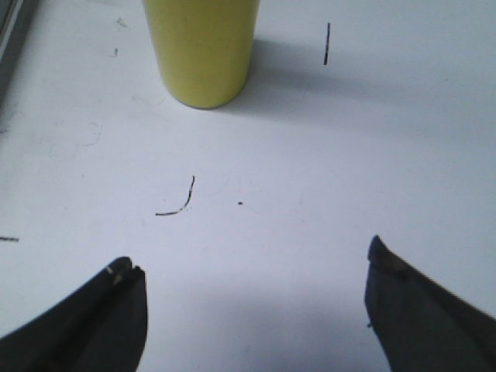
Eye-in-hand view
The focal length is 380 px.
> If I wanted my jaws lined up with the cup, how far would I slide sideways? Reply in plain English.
2.5cm to the left to line up with the cup.
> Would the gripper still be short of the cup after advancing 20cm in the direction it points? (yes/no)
No.
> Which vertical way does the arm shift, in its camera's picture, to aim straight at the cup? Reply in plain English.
The gripper should go up.
